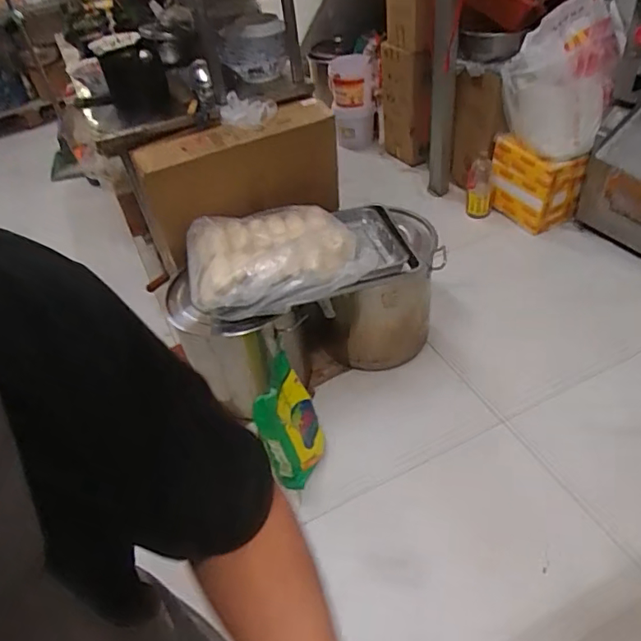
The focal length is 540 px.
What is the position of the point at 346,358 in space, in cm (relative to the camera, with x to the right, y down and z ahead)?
(8.5, 12.6, 177.9)

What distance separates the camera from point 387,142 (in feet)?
8.504

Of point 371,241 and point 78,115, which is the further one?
point 78,115

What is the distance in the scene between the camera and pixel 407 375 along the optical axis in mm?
1812

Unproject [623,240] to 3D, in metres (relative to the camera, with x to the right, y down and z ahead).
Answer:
(1.112, -0.294, 1.978)

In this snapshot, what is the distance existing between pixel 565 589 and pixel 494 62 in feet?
5.369

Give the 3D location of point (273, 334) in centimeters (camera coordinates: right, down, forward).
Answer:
(-12.8, 3.7, 146.1)

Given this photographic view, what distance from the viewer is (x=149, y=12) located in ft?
6.456

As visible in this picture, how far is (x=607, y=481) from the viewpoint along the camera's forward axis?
56.31 inches

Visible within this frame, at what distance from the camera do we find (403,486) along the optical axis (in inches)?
59.42

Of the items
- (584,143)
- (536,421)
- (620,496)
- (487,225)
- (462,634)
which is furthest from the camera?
(487,225)

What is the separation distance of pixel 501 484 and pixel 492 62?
4.600ft

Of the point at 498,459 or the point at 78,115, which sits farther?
the point at 78,115

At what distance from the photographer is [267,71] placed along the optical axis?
156.0 centimetres

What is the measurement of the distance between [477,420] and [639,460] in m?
0.431

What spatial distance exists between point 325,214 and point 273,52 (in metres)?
0.477

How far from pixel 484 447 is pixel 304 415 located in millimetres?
542

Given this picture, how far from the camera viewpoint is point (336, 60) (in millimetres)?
2524

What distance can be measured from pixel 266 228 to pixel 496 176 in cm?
112.5

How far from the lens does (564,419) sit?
5.076ft

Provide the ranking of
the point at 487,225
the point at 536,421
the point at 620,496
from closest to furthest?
the point at 620,496, the point at 536,421, the point at 487,225

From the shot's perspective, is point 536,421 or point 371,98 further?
point 371,98

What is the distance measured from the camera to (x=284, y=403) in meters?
1.381
